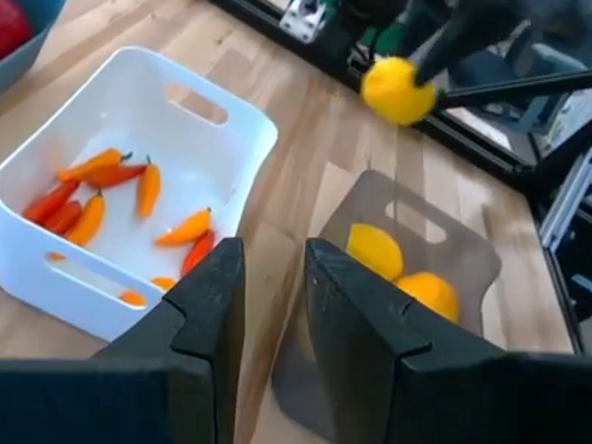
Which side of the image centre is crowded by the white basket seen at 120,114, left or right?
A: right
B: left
B: left
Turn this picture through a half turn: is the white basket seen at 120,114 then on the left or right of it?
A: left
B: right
B: right
